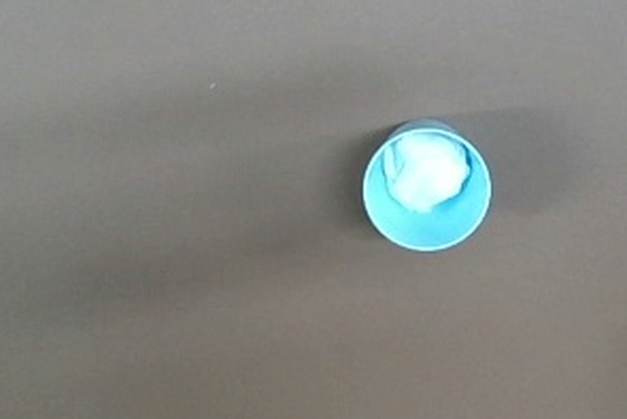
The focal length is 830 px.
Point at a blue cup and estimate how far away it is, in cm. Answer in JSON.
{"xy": [441, 226], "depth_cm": 54.6}
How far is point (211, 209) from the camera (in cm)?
58.7
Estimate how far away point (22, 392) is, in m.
0.629
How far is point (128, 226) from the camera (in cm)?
59.1
